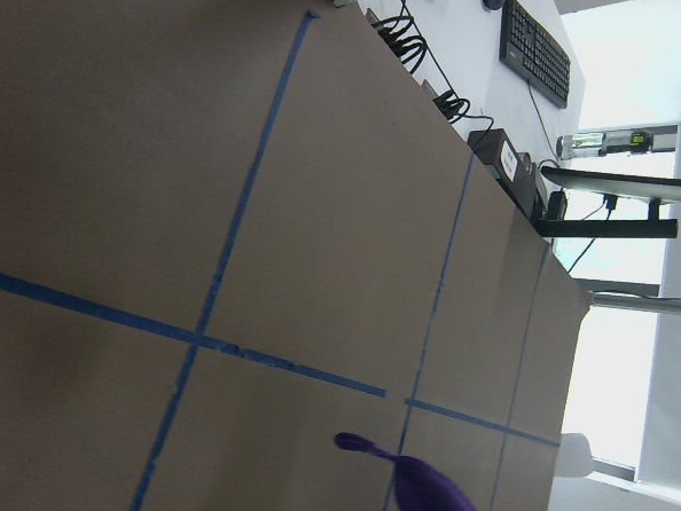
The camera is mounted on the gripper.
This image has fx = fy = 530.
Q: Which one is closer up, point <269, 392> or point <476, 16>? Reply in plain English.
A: It looks like point <269, 392> is nearer.
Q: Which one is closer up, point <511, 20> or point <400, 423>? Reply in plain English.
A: It looks like point <400, 423> is nearer.
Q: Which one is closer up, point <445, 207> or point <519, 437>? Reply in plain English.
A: It looks like point <445, 207> is nearer.
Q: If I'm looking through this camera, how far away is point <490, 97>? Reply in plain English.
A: Estimated at 110.7 centimeters.
